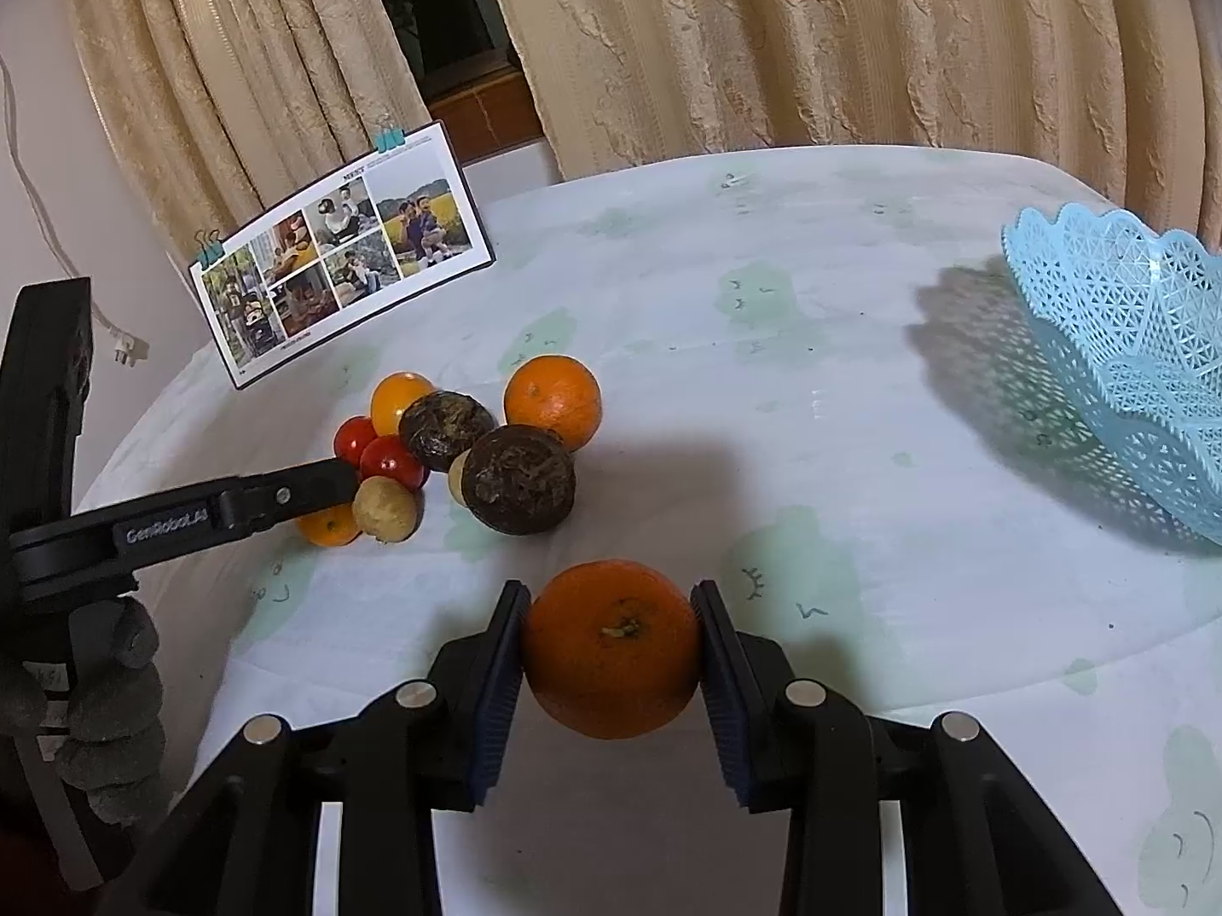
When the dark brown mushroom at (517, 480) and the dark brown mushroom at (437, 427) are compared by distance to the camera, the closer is the dark brown mushroom at (517, 480).
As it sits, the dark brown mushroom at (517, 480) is 1.2 inches tall.
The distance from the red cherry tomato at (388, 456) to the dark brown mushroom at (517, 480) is 3.0 inches.
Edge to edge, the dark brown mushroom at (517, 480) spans 1.5 inches.
